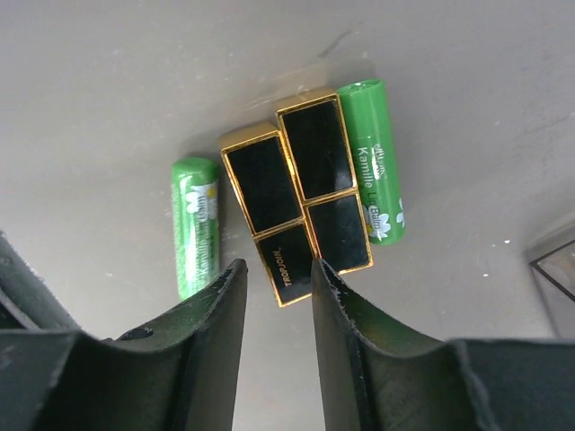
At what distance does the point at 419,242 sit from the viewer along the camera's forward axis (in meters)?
0.175

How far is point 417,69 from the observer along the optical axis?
139mm

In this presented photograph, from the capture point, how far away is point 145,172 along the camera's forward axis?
15.1cm

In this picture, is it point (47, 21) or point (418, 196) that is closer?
point (47, 21)

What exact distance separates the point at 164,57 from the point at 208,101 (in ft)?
0.074

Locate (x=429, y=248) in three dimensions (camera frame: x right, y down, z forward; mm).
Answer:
(71, 15, 177)

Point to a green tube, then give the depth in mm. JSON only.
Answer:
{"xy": [196, 224], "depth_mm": 143}

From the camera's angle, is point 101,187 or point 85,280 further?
point 85,280

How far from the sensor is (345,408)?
0.069m

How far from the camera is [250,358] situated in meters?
0.204

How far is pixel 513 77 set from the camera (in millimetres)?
143

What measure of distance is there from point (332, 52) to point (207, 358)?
11.7 cm

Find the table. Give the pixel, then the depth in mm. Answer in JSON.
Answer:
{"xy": [135, 72], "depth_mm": 134}

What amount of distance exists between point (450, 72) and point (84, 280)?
0.193 meters

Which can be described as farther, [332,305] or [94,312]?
[94,312]

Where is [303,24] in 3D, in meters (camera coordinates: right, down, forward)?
(0.006, -0.072, 0.130)

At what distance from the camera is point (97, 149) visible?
14.6 centimetres

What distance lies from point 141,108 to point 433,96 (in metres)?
0.119

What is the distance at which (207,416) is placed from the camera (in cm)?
7.2
